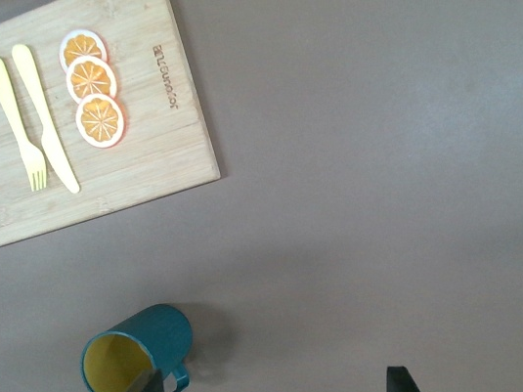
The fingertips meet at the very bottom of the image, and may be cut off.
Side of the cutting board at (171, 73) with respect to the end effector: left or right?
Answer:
Left.
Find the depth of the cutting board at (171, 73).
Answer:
About 0.405 m.
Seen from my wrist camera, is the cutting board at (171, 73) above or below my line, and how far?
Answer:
Up 0.205 m.
